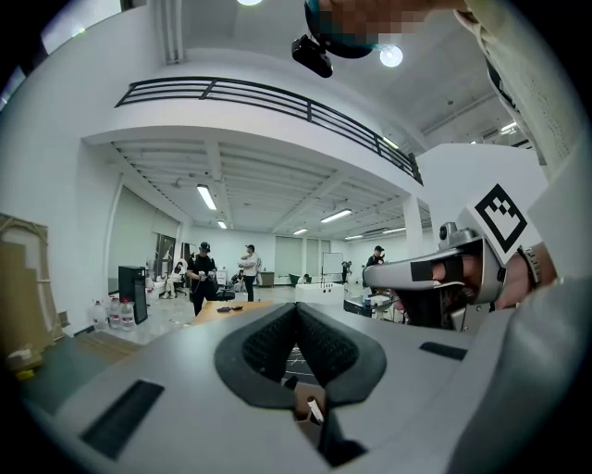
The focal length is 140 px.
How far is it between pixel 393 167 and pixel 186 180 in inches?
171.99

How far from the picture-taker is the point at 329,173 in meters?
2.501

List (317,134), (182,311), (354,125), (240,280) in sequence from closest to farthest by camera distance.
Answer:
(317,134), (354,125), (182,311), (240,280)

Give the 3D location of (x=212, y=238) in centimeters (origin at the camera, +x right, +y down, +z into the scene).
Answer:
(-387.0, 11.5, 585.0)

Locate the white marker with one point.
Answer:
(316, 409)

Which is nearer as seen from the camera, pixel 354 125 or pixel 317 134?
pixel 317 134

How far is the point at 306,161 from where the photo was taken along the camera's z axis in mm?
2191

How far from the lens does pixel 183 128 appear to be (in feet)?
3.405

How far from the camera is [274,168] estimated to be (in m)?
2.356

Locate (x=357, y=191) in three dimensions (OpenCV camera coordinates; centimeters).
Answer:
(146.9, -107.9, 312.0)

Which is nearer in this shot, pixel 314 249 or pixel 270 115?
pixel 270 115

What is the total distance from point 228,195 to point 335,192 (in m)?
2.789

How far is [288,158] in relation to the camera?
212.2 cm

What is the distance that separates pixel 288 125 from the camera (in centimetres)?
147.1

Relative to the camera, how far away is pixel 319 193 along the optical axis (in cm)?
298.3

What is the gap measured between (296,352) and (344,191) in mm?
3277

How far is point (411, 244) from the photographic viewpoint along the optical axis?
2.422m

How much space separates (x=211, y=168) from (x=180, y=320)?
3.415 metres
